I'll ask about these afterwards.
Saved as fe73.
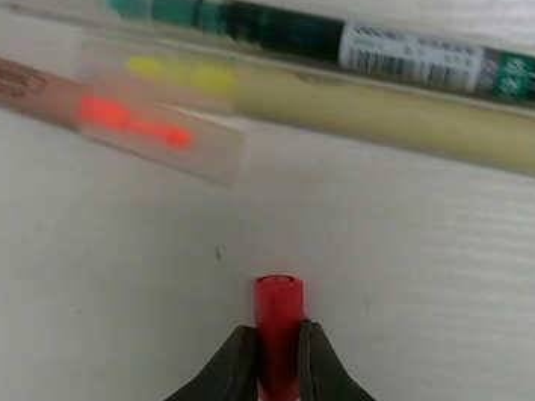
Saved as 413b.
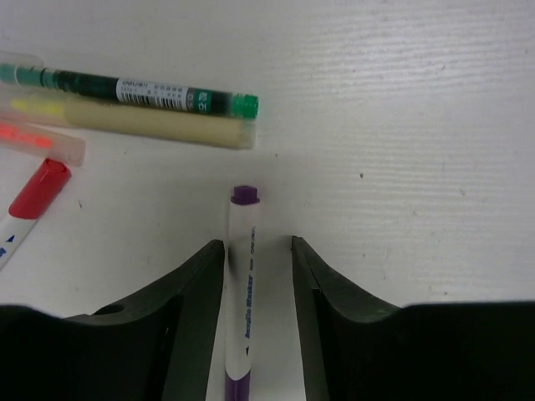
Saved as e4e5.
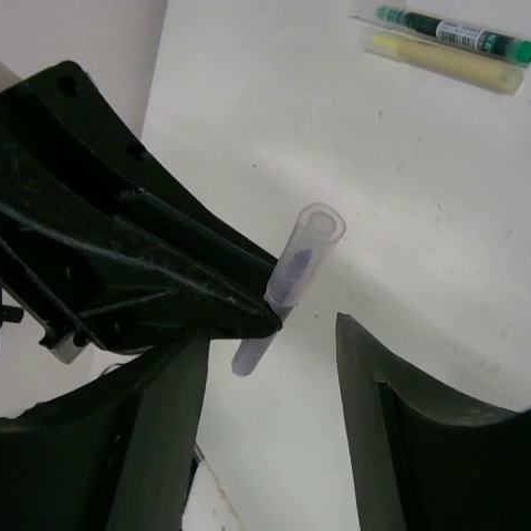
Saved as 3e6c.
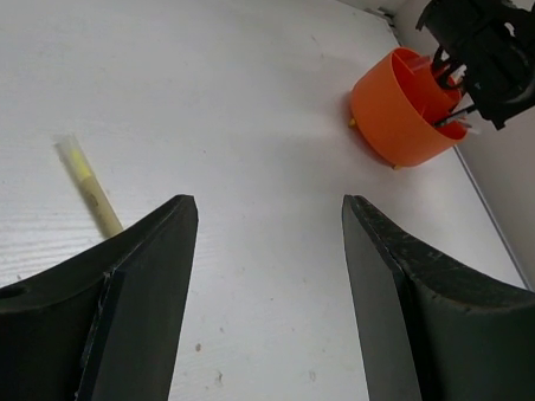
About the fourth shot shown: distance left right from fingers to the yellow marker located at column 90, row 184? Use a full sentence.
The left-right offset of the yellow marker located at column 90, row 184 with respect to the end effector is 5.6 inches to the left.
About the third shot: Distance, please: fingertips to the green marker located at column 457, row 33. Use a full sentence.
The green marker located at column 457, row 33 is located 7.6 inches from the end effector's fingertips.
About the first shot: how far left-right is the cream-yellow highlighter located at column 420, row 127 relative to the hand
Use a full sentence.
Taken left-right from the claw, the cream-yellow highlighter located at column 420, row 127 is located 1.2 inches to the right.
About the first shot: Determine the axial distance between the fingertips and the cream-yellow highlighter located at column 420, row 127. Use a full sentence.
The forward offset of the cream-yellow highlighter located at column 420, row 127 from the gripper's fingertips along the gripper's axis is 1.0 inches.
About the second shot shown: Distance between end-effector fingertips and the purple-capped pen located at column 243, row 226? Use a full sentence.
The purple-capped pen located at column 243, row 226 sits 0.4 inches from the gripper's fingertips.
